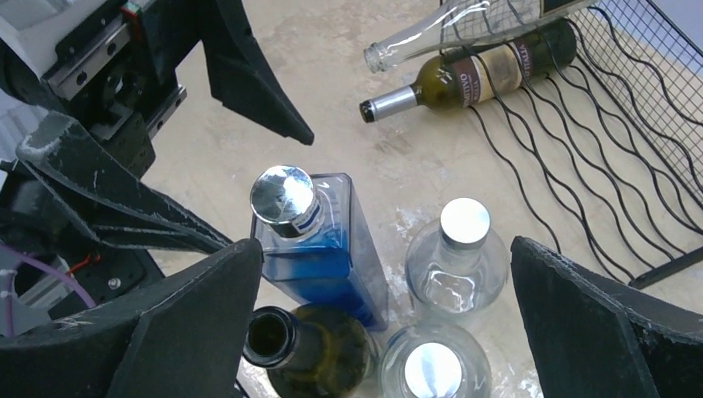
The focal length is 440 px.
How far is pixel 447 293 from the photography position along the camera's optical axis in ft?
1.148

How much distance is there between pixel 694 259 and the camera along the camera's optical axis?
428mm

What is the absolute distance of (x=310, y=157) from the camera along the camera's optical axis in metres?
0.602

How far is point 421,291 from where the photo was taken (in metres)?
0.366

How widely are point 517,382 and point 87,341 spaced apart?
470 millimetres

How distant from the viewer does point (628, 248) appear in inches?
18.84

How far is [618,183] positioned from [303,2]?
1.840 ft

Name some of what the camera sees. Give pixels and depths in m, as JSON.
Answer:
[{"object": "labelled green bottle", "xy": [476, 73], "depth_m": 0.523}]

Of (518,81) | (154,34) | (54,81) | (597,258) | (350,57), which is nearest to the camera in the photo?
(54,81)

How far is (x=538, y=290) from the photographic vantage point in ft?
0.410

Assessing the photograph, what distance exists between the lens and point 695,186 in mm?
491

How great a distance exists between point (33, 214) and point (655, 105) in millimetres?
748

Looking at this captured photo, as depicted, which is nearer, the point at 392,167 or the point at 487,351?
the point at 487,351

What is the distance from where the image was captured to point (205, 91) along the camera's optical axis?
683 mm

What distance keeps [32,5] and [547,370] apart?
0.207 meters

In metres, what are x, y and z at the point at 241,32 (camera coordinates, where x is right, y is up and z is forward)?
(-0.063, 0.096, 0.253)

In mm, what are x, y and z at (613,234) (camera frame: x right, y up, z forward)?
(310, -42, 488)

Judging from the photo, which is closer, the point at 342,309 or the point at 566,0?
the point at 342,309
